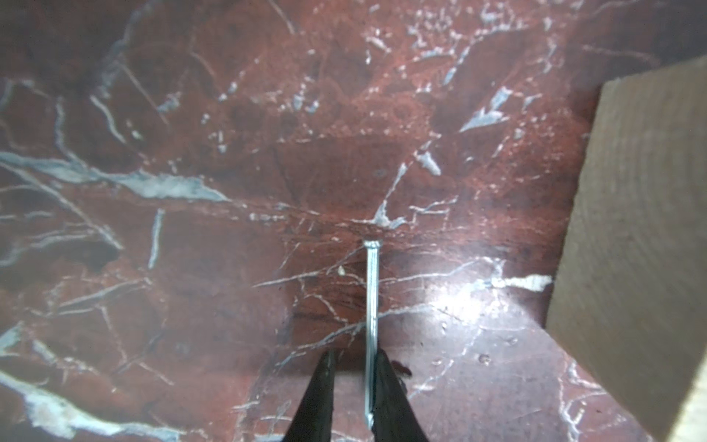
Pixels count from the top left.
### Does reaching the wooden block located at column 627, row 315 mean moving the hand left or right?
right

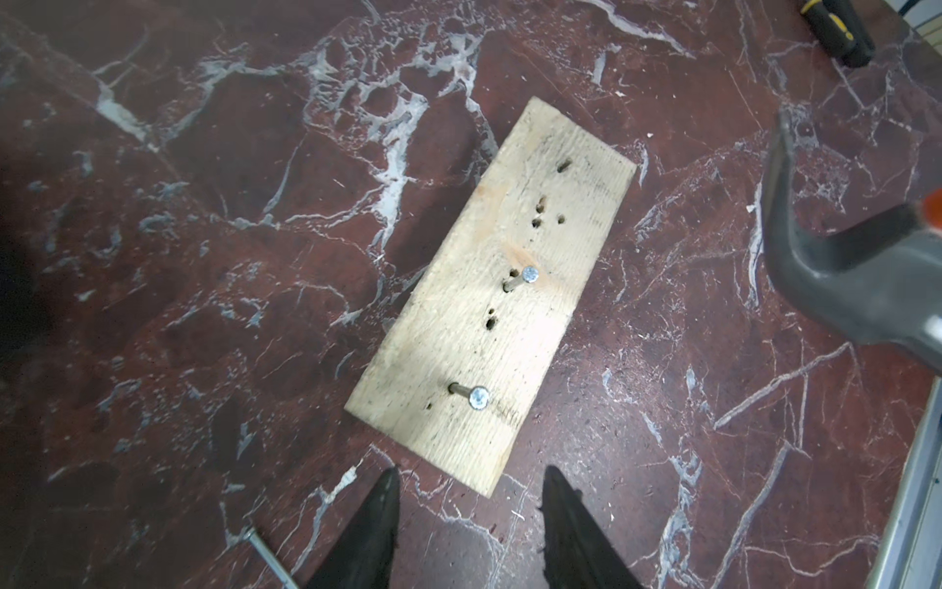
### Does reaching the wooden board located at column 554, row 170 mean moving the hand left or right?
right

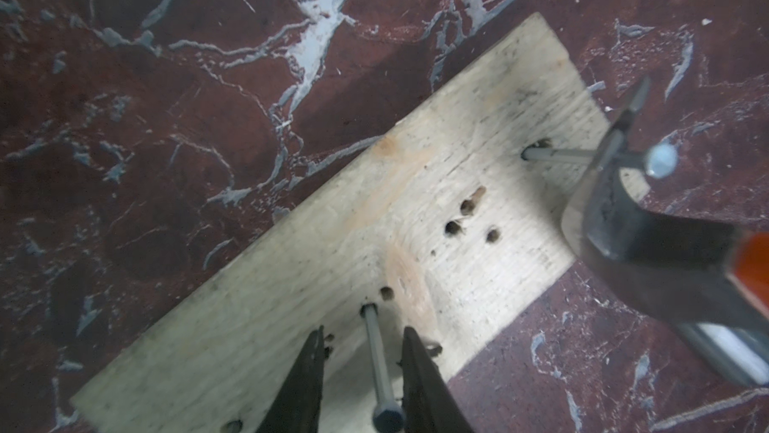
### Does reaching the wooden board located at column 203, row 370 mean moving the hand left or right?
left

